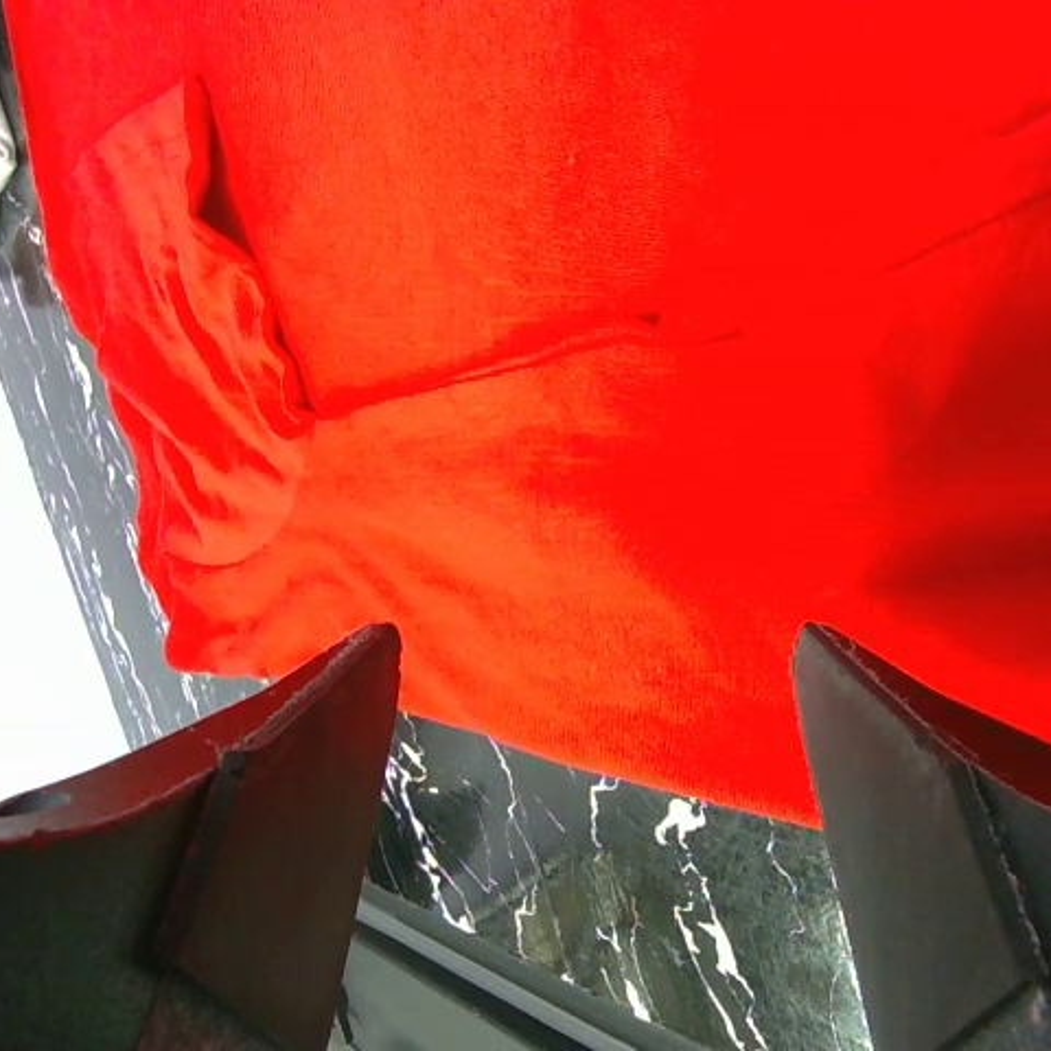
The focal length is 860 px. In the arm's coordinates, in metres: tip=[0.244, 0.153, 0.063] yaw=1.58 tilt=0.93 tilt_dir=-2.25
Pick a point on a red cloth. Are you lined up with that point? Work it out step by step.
Red cloth: pixel (603, 344)
Going straight down, the gripper lands at: (761, 573)
Offset right in the image ~ -0.044 m
Offset up in the image ~ 0.044 m
Image right, in the arm's axes = (cos(yaw), sin(yaw)) = (cos(1.58), sin(1.58)) = (-0.009, 1.000)
Image up, in the arm's axes = (-sin(yaw), cos(yaw)) = (-1.000, -0.009)
Move = offset right * image right + offset up * image up = -0.044 * (-0.009, 1.000) + 0.044 * (-1.000, -0.009) = (-0.044, -0.044) m
New position = tip + move = (0.244, 0.153) + (-0.044, -0.044) = (0.200, 0.109) m
Distance to move = sqrt((-0.044)**2 + (-0.044)**2) = 0.062 m
Lined up (within 0.02 m)? 0.062 >= 0.02, so no
